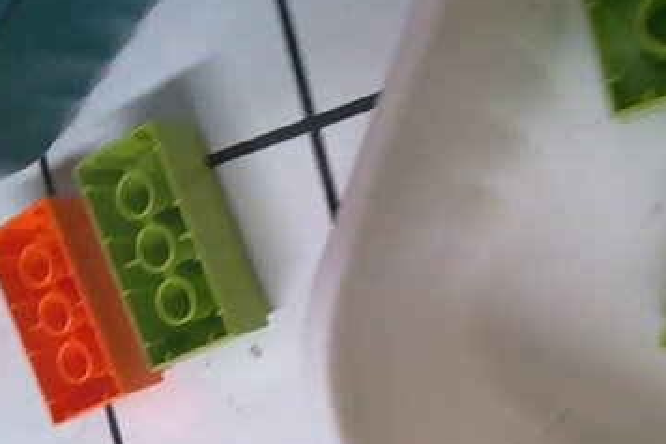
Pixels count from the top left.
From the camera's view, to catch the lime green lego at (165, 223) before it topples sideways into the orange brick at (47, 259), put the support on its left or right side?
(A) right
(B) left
(B) left

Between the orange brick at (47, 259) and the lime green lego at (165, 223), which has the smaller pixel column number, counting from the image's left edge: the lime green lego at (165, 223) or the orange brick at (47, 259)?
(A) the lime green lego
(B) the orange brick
(B) the orange brick

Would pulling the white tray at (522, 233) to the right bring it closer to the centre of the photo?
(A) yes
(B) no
(B) no

